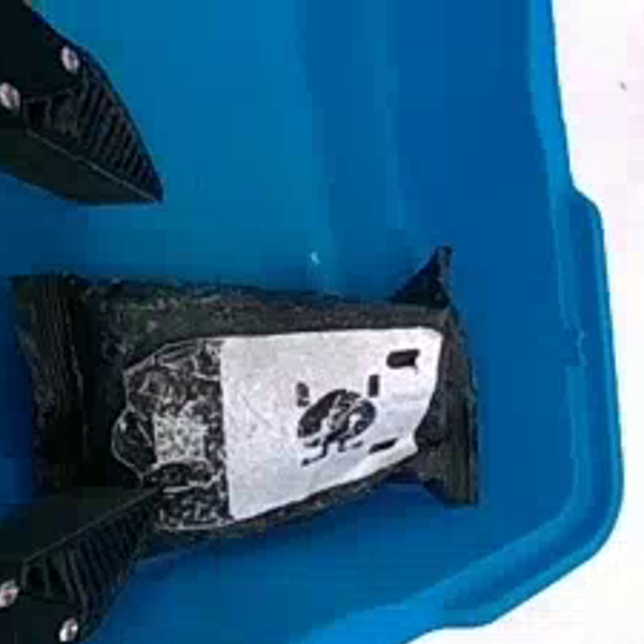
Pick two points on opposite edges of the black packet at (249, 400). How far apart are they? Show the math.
Real size ~ 13.4 cm
Edges: (34, 414), (474, 386)
Size in the image = sqrt((474 - 34)**2 + (414 - 386)**2) = 441 px
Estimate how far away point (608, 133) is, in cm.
33.7
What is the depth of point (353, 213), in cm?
23.8
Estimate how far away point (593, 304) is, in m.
0.211
